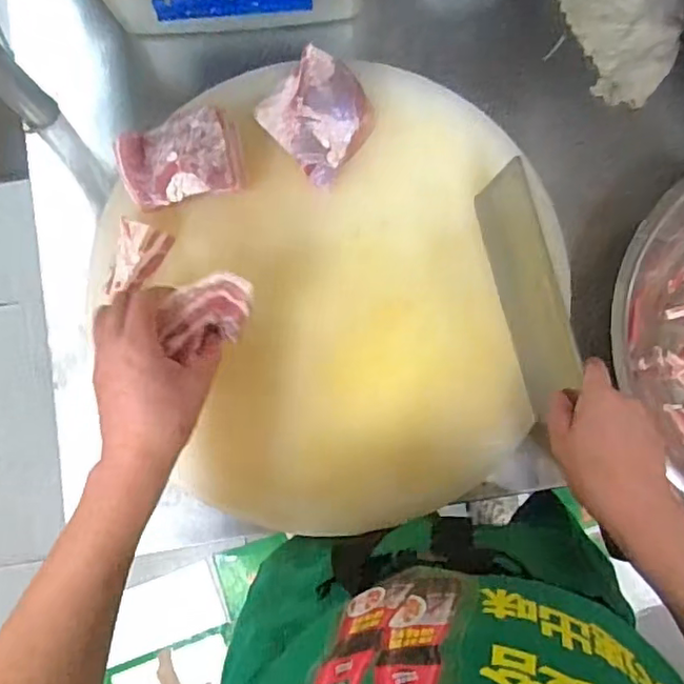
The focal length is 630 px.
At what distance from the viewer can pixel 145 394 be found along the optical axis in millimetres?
467

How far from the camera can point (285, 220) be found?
0.623 m

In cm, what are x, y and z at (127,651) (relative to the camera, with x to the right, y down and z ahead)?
(-47.5, 69.1, 140.4)

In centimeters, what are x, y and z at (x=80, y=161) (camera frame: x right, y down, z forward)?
(-30.0, -20.7, 75.2)

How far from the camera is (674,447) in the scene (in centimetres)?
62.7

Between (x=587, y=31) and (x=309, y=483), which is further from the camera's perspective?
(x=587, y=31)

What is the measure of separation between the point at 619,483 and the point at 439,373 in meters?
0.211

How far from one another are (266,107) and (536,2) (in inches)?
14.47

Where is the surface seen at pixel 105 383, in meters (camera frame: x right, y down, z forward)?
(-0.177, 0.032, 0.482)

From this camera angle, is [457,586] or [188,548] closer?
[457,586]

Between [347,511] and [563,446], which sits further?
[347,511]

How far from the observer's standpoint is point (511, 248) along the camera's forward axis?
0.561 metres

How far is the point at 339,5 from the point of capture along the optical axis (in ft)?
2.279

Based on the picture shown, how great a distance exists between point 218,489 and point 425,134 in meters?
0.393

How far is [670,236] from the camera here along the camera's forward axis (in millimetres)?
620

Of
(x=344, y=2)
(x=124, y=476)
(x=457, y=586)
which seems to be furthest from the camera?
(x=344, y=2)

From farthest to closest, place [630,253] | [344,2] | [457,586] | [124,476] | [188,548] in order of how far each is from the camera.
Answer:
1. [188,548]
2. [344,2]
3. [630,253]
4. [124,476]
5. [457,586]

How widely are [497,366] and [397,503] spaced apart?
0.531 ft

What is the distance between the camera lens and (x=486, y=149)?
0.614 m

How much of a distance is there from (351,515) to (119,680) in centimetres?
112.5

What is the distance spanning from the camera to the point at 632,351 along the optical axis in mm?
650

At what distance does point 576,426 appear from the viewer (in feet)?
1.562

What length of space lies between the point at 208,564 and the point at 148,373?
1117 millimetres
